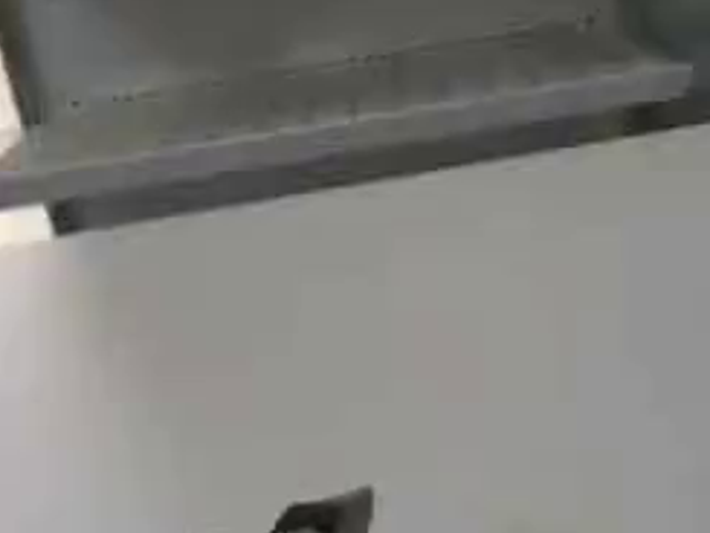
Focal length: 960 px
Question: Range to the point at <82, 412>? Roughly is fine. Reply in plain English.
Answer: Roughly 41 cm.

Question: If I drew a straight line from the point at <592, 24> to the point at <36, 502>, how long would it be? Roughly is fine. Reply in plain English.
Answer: About 129 cm apart.

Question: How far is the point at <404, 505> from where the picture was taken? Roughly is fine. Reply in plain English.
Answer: It's 30 cm away.

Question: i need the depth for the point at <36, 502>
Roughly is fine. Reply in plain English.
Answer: Depth: 35 cm.

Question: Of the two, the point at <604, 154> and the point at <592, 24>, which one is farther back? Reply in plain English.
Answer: Farther: the point at <592, 24>

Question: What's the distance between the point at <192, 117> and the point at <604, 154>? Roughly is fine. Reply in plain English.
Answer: 82 cm

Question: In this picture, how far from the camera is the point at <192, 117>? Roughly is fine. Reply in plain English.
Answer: 135 cm or so.

